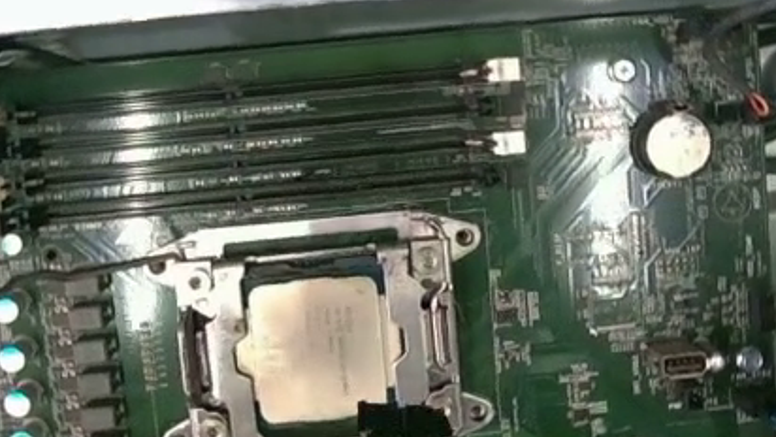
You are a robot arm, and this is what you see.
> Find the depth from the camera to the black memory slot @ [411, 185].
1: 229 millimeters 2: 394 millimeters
1
